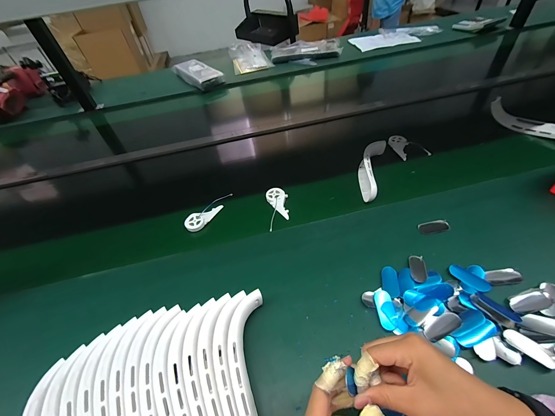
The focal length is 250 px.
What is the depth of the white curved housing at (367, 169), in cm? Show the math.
Edges: (376, 141), (364, 202)
Actual span ≈ 15.3 cm
Apparent span = √((376 - 364)² + (202 - 141)²) = 62 px
Distance from the camera = focal length × actual span / apparent span = 250 × 15.3 / 62 = 61.7 cm
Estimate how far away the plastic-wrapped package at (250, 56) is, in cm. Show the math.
Edges: (235, 74), (273, 65)
Actual span ≈ 19.4 cm
Apparent span = √((273 - 235)² + (74 - 65)²) = 39 px
Distance from the camera = focal length × actual span / apparent span = 250 × 19.4 / 39 = 124.4 cm
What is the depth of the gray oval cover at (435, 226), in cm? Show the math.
Edges: (418, 230), (449, 224)
Actual span ≈ 6.2 cm
Apparent span = √((449 - 418)² + (230 - 224)²) = 32 px
Distance from the camera = focal length × actual span / apparent span = 250 × 6.2 / 32 = 48.4 cm
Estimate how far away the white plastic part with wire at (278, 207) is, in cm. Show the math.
Edges: (267, 190), (272, 231)
Actual span ≈ 9.5 cm
Apparent span = √((272 - 267)² + (231 - 190)²) = 41 px
Distance from the camera = focal length × actual span / apparent span = 250 × 9.5 / 41 = 57.9 cm
